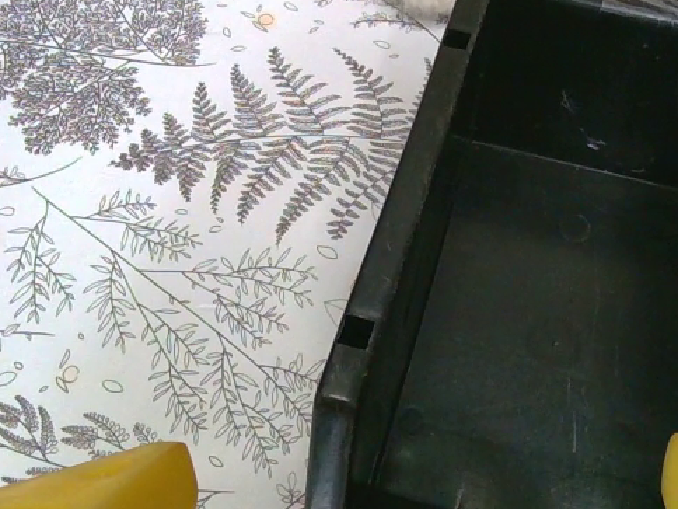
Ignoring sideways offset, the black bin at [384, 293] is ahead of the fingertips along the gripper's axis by 4.1 centimetres.
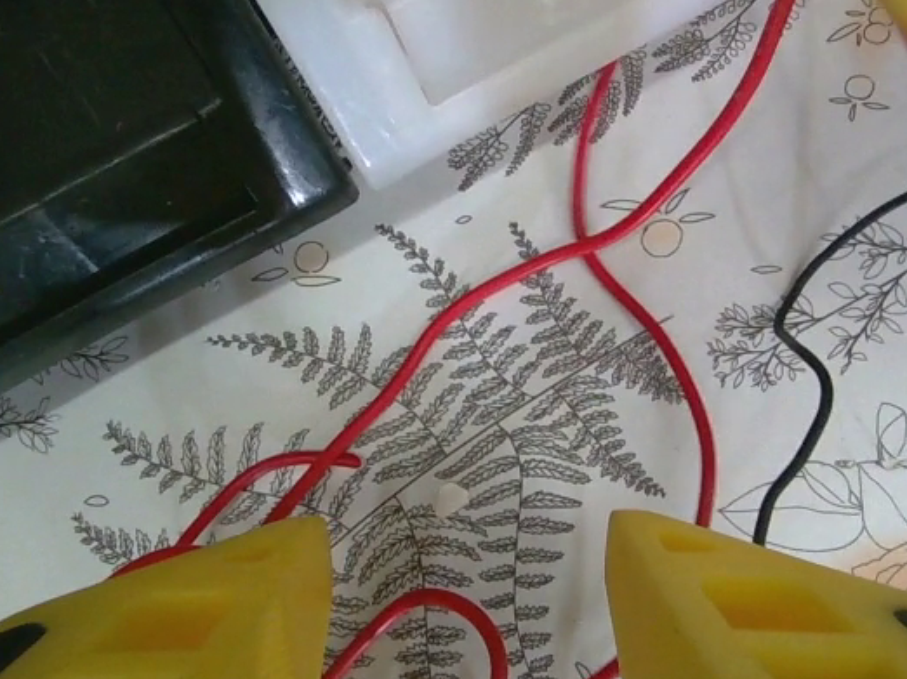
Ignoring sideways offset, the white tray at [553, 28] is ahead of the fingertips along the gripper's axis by 5.0 centimetres.
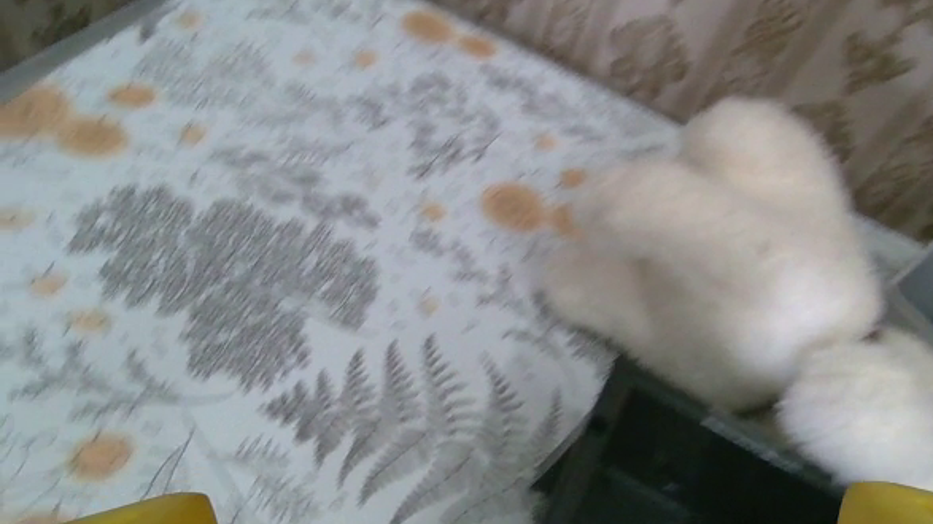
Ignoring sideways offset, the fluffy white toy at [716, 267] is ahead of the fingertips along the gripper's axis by 17.3 centimetres.
